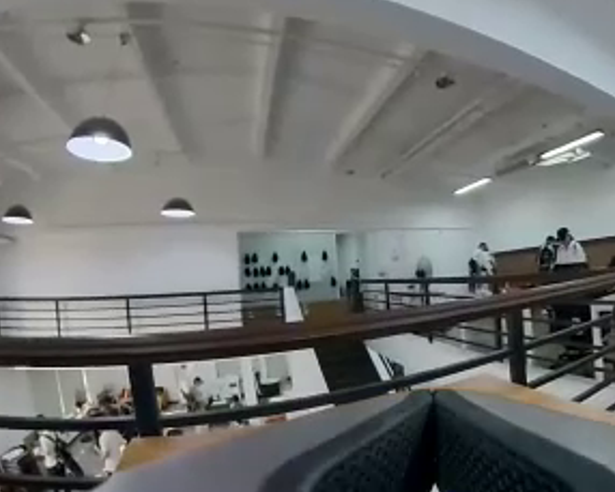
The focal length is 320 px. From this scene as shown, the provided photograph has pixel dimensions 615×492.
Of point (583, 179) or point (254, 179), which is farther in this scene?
point (254, 179)

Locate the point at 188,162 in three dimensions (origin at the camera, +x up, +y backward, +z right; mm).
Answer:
(1600, -6614, -2395)

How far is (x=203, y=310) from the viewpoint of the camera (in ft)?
22.397

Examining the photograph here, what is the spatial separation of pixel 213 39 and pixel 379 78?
214.0 cm

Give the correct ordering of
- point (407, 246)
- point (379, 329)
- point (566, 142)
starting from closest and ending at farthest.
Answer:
1. point (379, 329)
2. point (566, 142)
3. point (407, 246)

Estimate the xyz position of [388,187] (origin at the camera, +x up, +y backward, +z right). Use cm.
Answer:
(122.3, -660.8, 162.7)

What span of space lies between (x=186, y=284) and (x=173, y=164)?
231.9 cm

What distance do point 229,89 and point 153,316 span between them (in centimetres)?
442.7

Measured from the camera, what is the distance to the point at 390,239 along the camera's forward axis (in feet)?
20.468

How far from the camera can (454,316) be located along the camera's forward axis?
3.315ft

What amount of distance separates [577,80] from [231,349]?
212.1 cm

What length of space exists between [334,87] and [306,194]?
268.4 cm

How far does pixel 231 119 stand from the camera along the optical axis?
5.333 metres

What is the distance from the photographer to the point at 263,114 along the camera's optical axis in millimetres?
5041

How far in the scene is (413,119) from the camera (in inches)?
189.50

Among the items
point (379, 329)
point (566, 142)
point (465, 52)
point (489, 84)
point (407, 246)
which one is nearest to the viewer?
point (379, 329)

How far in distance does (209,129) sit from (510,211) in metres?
6.004

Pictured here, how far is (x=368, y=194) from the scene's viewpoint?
667.5cm

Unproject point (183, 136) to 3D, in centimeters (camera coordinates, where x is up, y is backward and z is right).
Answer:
(183.6, -573.9, -220.4)

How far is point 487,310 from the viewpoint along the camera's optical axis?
1039 millimetres

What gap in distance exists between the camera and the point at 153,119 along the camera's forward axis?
5.019 m

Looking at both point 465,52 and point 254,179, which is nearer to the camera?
point 465,52

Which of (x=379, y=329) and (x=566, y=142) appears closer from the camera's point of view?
(x=379, y=329)
